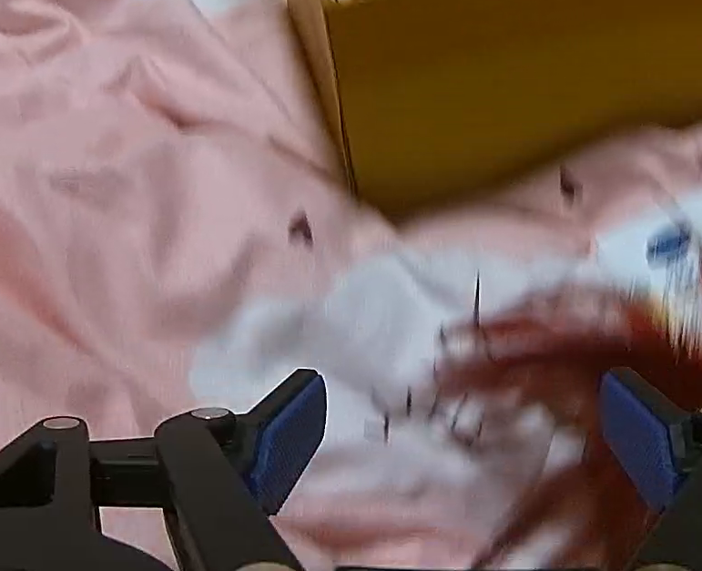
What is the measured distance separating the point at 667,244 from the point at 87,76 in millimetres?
308

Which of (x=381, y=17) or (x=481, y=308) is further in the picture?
(x=481, y=308)

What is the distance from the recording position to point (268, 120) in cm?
31.5

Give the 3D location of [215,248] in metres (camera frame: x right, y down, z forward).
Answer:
(-0.051, -0.013, 0.249)

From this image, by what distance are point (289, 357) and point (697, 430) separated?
170mm

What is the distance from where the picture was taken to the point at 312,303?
247mm

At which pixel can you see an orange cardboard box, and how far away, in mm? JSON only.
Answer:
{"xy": [601, 69], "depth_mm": 260}

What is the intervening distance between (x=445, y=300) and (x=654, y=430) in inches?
6.39

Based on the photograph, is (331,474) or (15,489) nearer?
(15,489)

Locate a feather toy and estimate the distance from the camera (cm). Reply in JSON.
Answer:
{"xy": [583, 370], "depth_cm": 19.3}

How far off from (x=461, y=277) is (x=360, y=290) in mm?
42

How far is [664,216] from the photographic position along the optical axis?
0.268 metres

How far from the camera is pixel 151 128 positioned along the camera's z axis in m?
0.311

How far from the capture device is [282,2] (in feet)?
1.341

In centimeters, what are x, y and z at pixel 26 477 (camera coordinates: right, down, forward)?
(-4.8, 2.8, 8.8)

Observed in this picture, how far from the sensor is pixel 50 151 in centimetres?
27.6

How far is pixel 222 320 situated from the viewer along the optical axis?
24.2 centimetres

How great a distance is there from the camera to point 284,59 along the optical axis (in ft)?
1.217

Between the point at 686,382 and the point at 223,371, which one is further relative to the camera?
the point at 223,371
